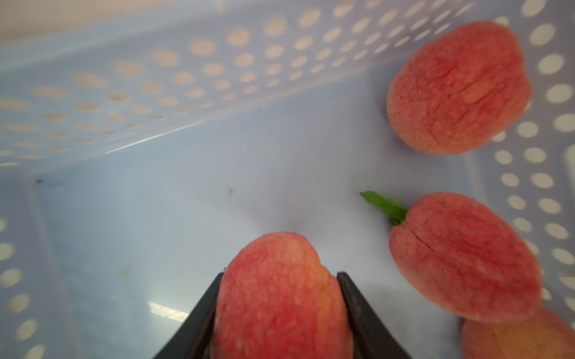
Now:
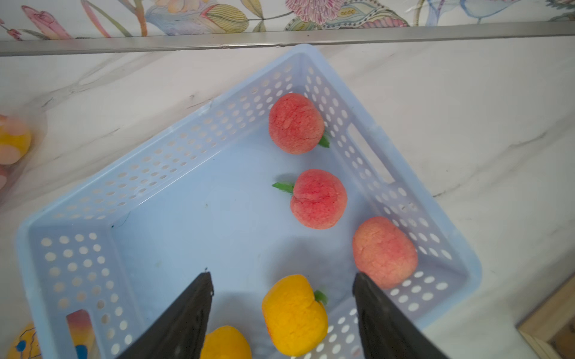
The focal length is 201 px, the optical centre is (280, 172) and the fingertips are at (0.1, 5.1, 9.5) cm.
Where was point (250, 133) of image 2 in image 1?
[340, 81]
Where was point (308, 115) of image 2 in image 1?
[528, 88]
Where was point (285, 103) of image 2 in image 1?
[491, 43]
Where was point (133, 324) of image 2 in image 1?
out of view
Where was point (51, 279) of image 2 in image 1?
out of view
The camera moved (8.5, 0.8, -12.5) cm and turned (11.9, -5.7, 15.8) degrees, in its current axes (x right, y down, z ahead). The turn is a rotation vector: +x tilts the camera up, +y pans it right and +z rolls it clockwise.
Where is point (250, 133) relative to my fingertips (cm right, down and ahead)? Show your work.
In image 1: (340, 81)
Lens distortion: small
Corrected for the turn = (340, 81) rotated by (-11.9, 5.7, -15.8) degrees = (336, 111)
Shift in x = 336 − 250 = 86 px
Pixels from centre = 336 − 280 = 56 px
Depth = (focal length × move right − pixels from centre × move ahead) / shift = (201 × 8.5 − 56 × (-12.5)) / 86 = (1708.5 − (-700)) / 86 = 2408.5 / 86 = 28.0 cm
Right of the camera ≈ -4.2 cm
Down from the camera ≈ -5.0 cm
Offset = (right, down, depth) − fingertips = (-4.2, -5.0, 28.0) − (0.1, 5.1, 9.5) = (-4.3, -10.1, 18.5) cm
Between the fingers? no
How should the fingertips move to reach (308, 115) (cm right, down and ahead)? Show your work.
In image 1: (528, 88)
Lens distortion: small
Corrected for the turn = (528, 88) rotated by (-11.9, 5.7, -15.8) degrees = (526, 59)
Shift in x = 526 − 308 = 218 px
Pixels from centre = 526 − 280 = 246 px
Depth = (focal length × move right − pixels from centre × move ahead) / shift = (201 × 8.5 − 246 × (-12.5)) / 218 = (1708.5 − (-3075)) / 218 = 4783.5 / 218 = 21.9 cm
Right of the camera ≈ 3.0 cm
Down from the camera ≈ -5.8 cm
Offset = (right, down, depth) − fingertips = (3.0, -5.8, 21.9) − (0.1, 5.1, 9.5) = (2.9, -10.9, 12.4) cm
Between the fingers? no
